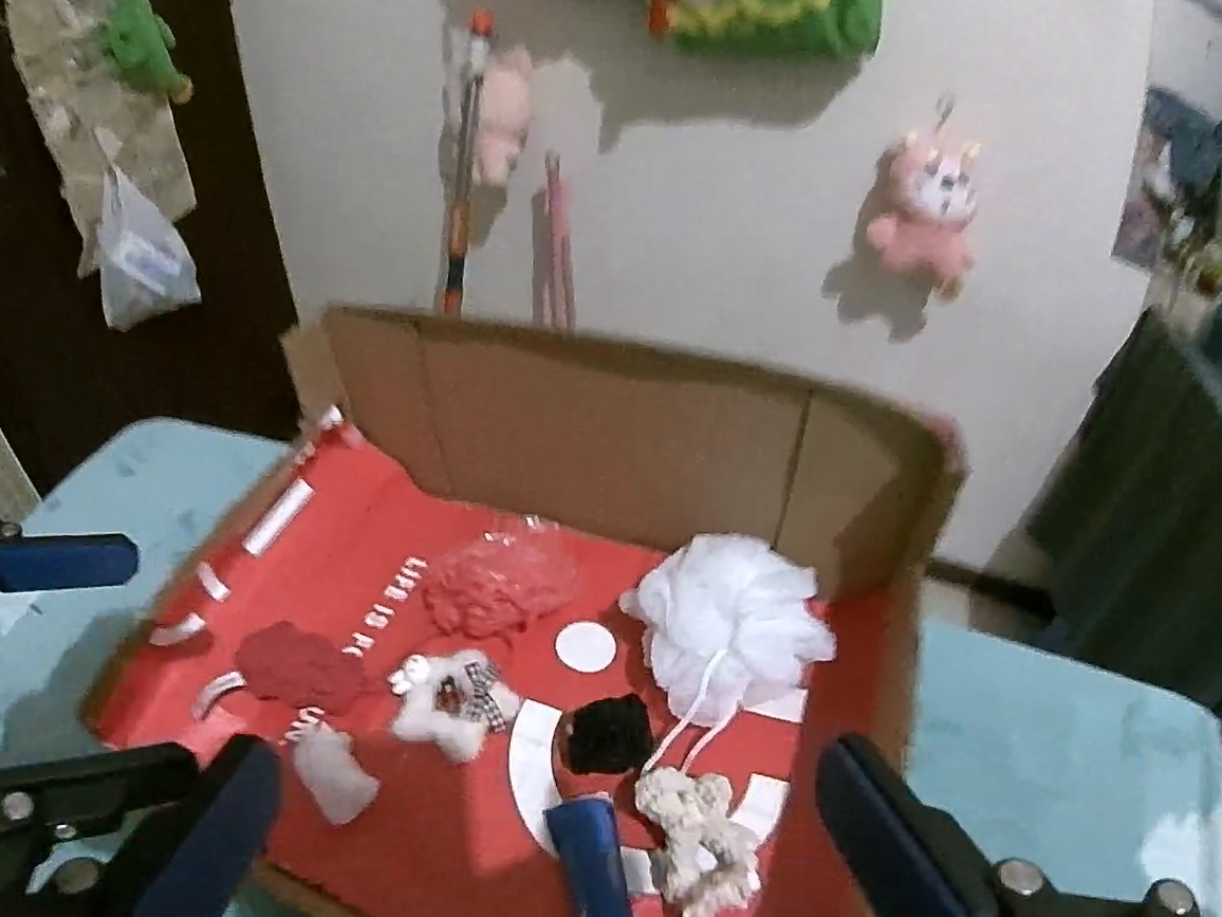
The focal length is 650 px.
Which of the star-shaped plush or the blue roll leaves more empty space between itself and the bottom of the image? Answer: The star-shaped plush
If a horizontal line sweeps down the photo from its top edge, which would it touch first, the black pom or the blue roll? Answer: The black pom
